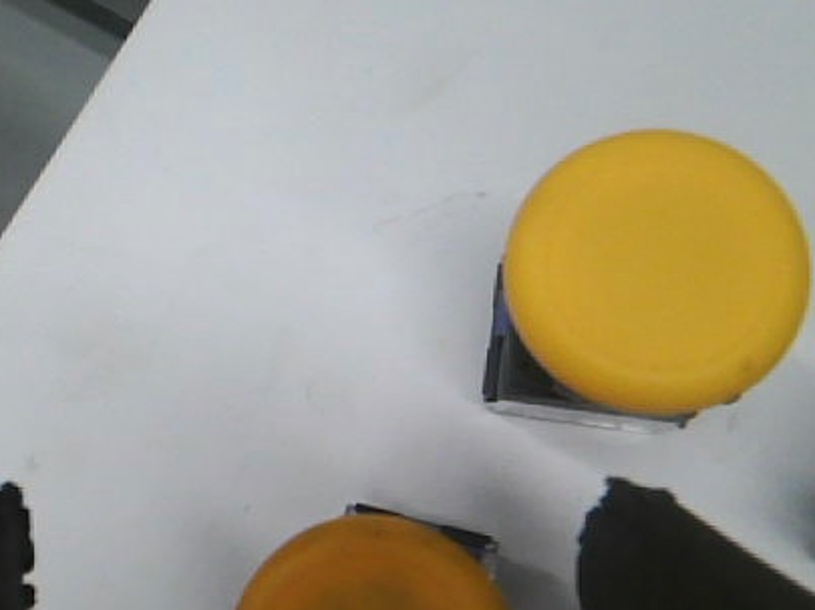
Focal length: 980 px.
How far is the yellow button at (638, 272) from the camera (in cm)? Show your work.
Real size ≈ 3.9 cm
Edge pixels: (504, 272), (809, 272)
Size in the image = 809 - 504 = 305 px
Depth = focal length * real size / size in the image = 980 * 3.9 / 305 = 12.5 cm
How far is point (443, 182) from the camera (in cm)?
21.5
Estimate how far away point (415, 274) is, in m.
0.211
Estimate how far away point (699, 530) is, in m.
0.107
